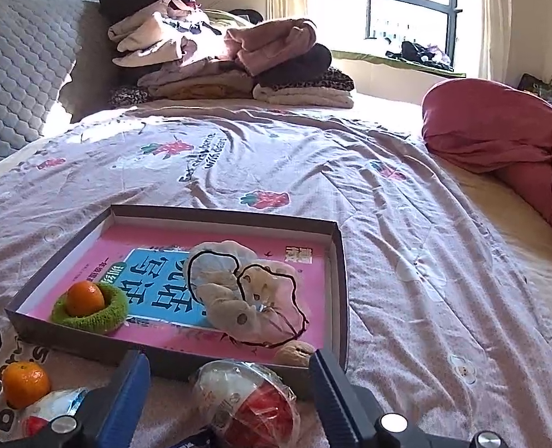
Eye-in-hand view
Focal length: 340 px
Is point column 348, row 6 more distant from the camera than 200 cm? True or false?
true
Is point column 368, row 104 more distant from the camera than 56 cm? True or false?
true
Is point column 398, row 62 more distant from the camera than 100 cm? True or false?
true
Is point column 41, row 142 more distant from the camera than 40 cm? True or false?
true
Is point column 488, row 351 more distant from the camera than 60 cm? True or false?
false
